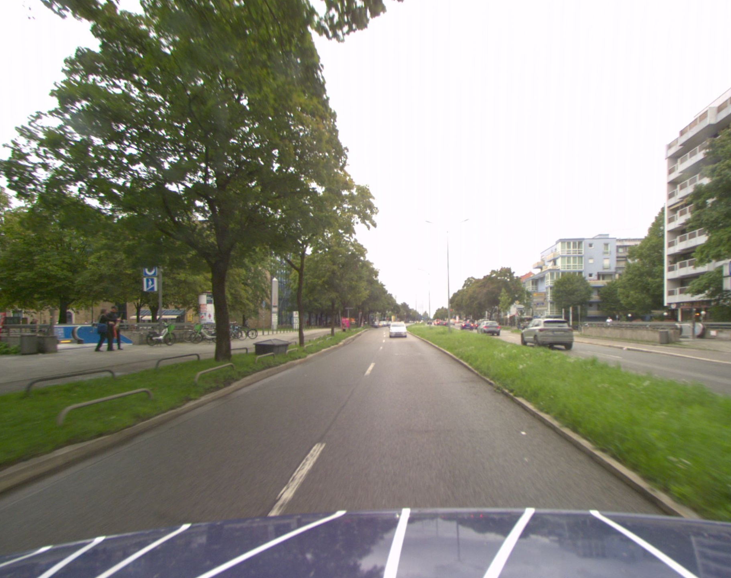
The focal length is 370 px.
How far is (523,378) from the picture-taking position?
6.91 metres

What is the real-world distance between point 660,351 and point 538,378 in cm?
1326

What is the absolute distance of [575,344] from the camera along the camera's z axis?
16.4 m

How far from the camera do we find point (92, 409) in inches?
278

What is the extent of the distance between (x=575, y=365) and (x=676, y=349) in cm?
1161

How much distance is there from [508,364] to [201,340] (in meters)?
17.7

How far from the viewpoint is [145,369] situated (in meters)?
11.7

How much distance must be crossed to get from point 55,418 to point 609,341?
24.3 m

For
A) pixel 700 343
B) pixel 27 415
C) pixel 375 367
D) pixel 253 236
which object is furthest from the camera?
pixel 700 343

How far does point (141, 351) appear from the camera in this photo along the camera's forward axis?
17398 millimetres

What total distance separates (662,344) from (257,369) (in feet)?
64.4

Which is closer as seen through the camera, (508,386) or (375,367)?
(508,386)

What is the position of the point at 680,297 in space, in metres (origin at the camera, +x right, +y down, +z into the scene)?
(34.28, 0.79, 36.14)

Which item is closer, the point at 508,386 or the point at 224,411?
the point at 508,386

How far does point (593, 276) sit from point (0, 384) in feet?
240

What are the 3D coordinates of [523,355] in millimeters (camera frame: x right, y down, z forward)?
(4991, 2077, 10840)

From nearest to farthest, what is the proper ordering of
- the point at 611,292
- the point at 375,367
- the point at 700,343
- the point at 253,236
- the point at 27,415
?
the point at 27,415 < the point at 253,236 < the point at 375,367 < the point at 700,343 < the point at 611,292

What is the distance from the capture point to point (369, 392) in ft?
27.8

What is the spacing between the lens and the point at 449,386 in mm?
8228

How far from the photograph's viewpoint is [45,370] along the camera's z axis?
37.4 ft

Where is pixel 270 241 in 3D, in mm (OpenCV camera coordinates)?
(-2848, -1437, 12111)

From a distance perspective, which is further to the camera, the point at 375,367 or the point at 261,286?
the point at 261,286

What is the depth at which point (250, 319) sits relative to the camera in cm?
6803
